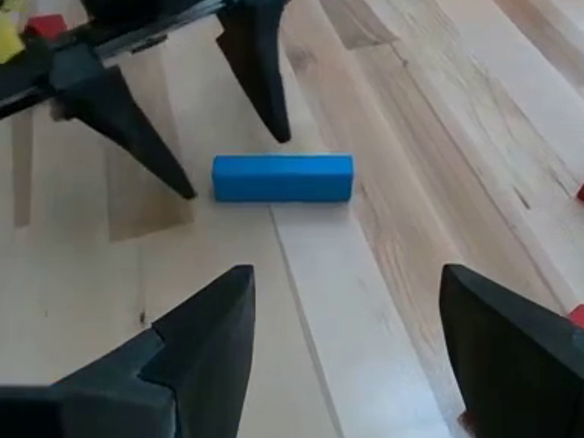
more distant of the spot at x=160, y=225 / the spot at x=289, y=64:
the spot at x=289, y=64
d(the spot at x=277, y=90, the spot at x=329, y=321):
13 centimetres
distance camera to the spot at x=277, y=90:
27 centimetres
which farther the spot at x=105, y=163 vs the spot at x=537, y=263:
the spot at x=105, y=163
the spot at x=146, y=266 depth estimate:
26 centimetres
